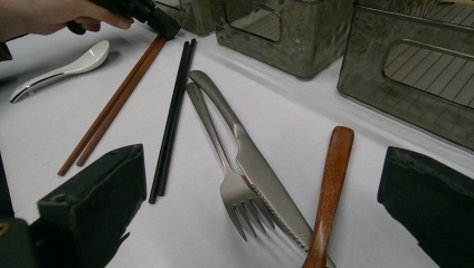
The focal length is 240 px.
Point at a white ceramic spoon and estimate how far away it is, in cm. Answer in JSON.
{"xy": [91, 59], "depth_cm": 31.8}
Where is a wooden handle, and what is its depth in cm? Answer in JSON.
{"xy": [340, 149], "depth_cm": 17.7}
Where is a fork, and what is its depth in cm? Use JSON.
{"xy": [243, 201], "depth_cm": 16.3}
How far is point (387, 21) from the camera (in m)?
0.16
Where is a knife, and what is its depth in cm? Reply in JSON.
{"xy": [265, 183], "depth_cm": 16.8}
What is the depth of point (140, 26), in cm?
40.6
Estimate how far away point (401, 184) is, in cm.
7.7
